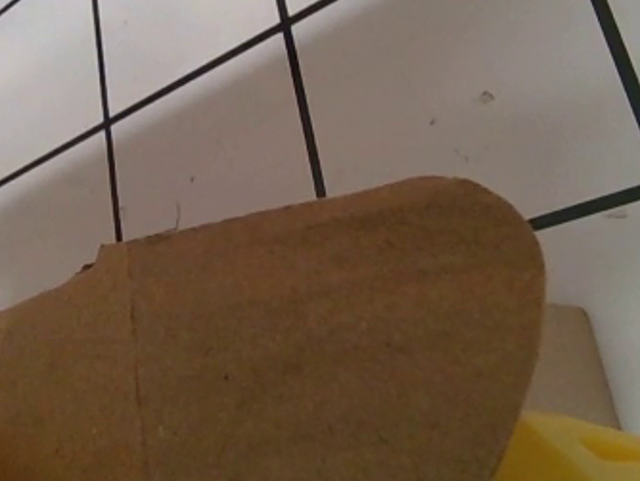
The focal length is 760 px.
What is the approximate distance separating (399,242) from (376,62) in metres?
0.18

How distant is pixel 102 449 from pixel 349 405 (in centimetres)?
2.8

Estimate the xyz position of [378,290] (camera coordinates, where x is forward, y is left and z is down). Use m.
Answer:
(0.081, -0.006, 0.005)

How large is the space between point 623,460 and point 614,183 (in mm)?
143

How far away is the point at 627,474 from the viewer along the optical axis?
0.264 feet

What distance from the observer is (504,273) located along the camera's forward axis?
8.1cm

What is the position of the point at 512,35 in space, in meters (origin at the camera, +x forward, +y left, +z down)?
(0.234, -0.057, -0.062)

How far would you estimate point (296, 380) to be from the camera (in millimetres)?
79

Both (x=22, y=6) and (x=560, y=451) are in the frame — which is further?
(x=22, y=6)

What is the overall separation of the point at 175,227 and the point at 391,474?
0.768ft

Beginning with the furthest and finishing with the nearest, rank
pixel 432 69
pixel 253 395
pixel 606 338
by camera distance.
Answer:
pixel 432 69 → pixel 606 338 → pixel 253 395

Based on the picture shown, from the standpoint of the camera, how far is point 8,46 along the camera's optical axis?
14.98 inches

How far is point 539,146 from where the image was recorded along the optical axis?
225 mm

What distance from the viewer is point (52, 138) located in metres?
0.35

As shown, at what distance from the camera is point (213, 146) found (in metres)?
0.29

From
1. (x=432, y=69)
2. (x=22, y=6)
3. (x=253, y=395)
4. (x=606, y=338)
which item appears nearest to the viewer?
(x=253, y=395)

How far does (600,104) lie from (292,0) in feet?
0.39

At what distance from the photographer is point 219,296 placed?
84 millimetres

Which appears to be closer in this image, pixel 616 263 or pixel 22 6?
pixel 616 263

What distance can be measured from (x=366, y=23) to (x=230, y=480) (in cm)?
21.1

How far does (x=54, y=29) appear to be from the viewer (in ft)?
1.18

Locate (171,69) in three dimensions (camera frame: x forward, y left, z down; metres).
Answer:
(0.310, 0.063, -0.072)

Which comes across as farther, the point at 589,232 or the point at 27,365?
the point at 589,232
